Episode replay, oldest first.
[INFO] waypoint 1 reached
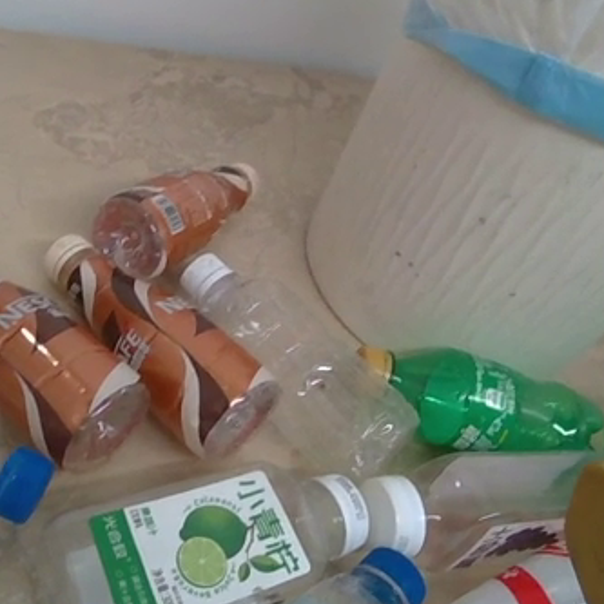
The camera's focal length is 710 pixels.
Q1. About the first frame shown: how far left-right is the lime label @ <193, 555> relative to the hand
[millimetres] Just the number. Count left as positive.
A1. 6

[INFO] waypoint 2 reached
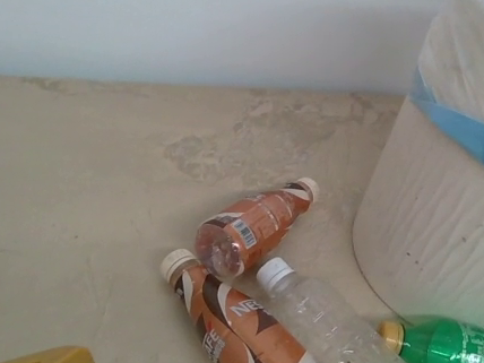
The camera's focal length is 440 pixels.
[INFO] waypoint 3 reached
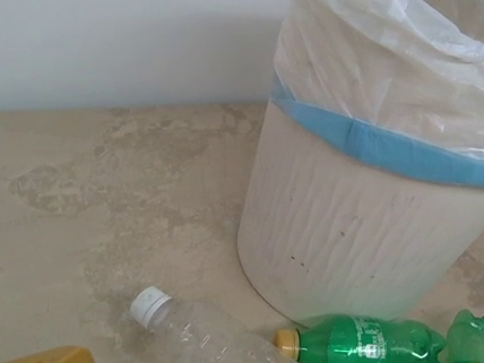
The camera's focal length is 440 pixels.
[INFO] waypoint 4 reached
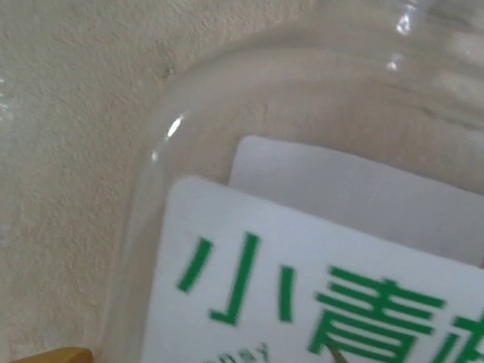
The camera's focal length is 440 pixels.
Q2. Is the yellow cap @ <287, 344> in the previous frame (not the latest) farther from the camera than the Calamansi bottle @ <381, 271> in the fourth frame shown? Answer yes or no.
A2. Yes.

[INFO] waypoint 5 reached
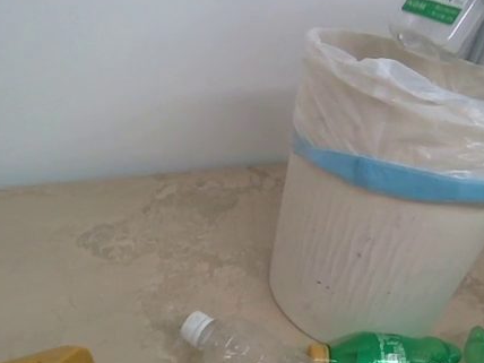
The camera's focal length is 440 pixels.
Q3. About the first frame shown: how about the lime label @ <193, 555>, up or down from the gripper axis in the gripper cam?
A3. down

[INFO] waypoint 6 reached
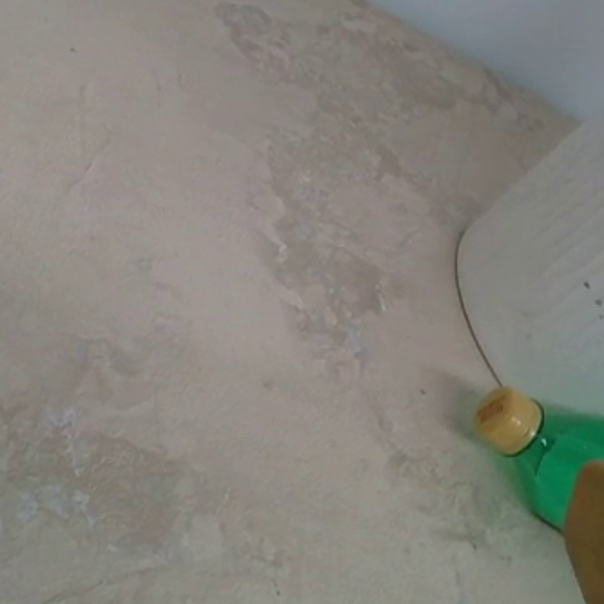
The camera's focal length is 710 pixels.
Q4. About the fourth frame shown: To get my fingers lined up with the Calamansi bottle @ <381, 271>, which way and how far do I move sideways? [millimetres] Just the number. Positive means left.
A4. -9

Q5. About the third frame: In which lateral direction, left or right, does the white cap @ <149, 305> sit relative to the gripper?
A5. left

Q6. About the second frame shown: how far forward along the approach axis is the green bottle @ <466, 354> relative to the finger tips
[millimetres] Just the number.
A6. 209

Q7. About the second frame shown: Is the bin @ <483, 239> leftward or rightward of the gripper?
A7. right

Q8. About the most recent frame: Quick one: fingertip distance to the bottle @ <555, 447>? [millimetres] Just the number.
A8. 319

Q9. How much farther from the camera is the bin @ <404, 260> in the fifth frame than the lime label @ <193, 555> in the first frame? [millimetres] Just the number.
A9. 103

